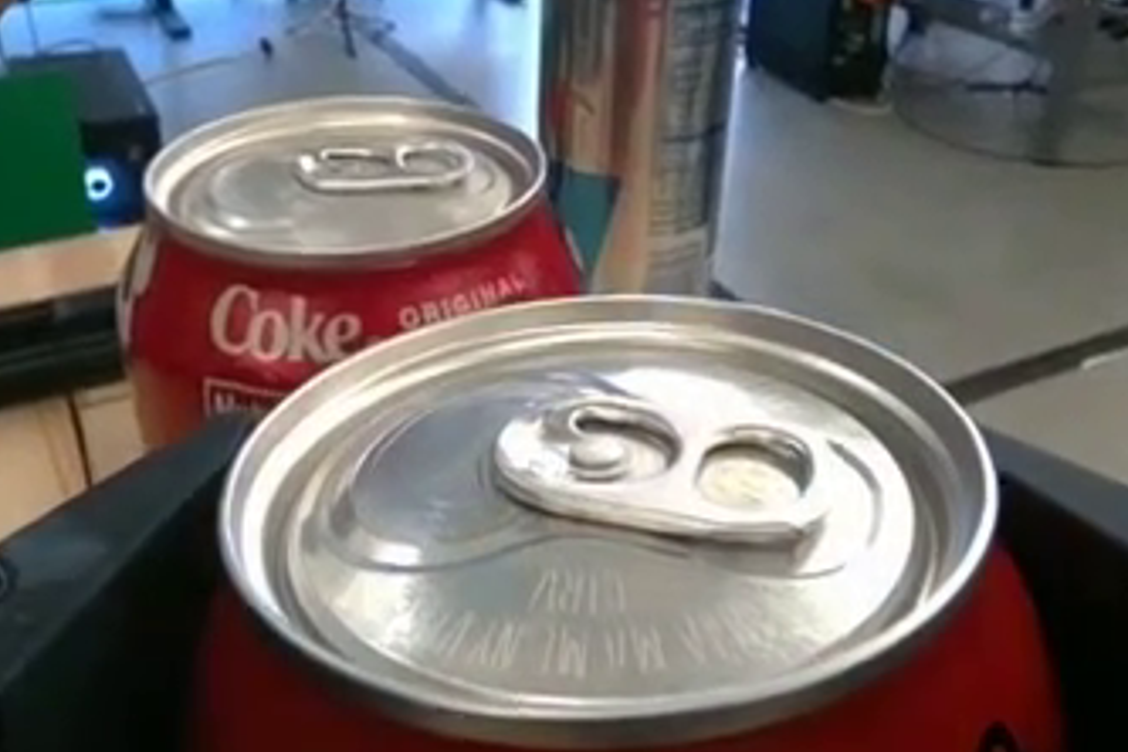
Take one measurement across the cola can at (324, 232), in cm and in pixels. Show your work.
True size ~ 6.1 cm
Edges: (120, 310), (539, 152)
Apparent size = sqrt((539 - 120)**2 + (310 - 152)**2) = 448 px
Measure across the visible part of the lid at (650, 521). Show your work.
True size ~ 5.5 cm
Edges: (225, 521), (994, 521)
Apparent size = 994 - 225 = 769 px
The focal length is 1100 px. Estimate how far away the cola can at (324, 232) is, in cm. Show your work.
Distance from the camera = focal length * true size / apparent size = 1100 * 6.1 / 448 = 15.0 cm
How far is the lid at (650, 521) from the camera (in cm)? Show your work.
Distance from the camera = focal length * true size / apparent size = 1100 * 5.5 / 769 = 7.9 cm
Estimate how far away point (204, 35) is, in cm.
393.1
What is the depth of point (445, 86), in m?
3.494
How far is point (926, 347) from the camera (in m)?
2.219
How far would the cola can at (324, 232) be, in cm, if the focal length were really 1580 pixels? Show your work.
Distance from the camera = focal length * true size / apparent size = 1580 * 6.1 / 448 = 21.5 cm
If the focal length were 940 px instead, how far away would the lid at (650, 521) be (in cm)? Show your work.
Distance from the camera = focal length * true size / apparent size = 940 * 5.5 / 769 = 6.7 cm
